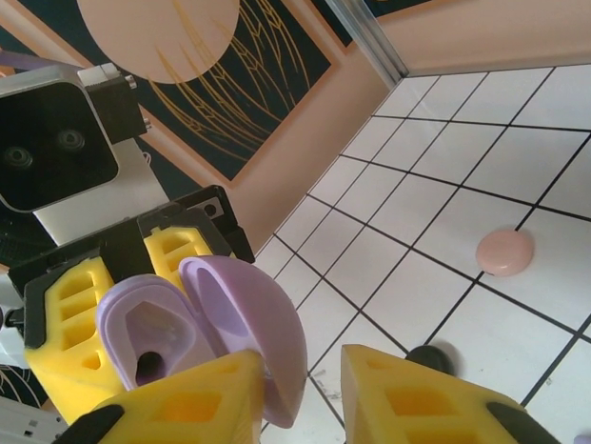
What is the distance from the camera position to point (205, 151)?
0.704 m

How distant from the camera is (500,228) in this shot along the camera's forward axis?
0.397 m

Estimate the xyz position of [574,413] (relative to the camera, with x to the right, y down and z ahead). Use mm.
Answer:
(200, 137, 266)

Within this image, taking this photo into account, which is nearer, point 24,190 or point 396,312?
point 24,190

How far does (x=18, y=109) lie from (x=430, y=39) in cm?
69.2

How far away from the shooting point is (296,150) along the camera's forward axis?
773 millimetres

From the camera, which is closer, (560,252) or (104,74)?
(104,74)

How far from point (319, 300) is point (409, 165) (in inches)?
9.58

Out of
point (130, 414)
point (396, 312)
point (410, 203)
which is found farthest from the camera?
point (410, 203)

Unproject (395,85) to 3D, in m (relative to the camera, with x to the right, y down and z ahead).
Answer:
(0.199, -0.272, 0.749)

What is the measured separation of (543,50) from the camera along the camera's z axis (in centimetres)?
51.1

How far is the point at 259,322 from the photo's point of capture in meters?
0.087

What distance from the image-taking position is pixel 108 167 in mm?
146

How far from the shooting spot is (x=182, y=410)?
2.79 inches

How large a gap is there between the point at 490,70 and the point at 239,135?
0.436 m

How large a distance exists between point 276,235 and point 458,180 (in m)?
0.349

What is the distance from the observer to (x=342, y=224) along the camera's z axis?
1.951 ft

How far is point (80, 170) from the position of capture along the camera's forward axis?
142 mm

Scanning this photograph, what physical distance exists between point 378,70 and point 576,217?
0.549 metres

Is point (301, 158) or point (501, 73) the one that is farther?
point (301, 158)

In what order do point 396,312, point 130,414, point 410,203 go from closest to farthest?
1. point 130,414
2. point 396,312
3. point 410,203

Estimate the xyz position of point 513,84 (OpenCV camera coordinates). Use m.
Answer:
(0.299, -0.189, 0.514)

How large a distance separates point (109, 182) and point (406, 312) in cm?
34.9
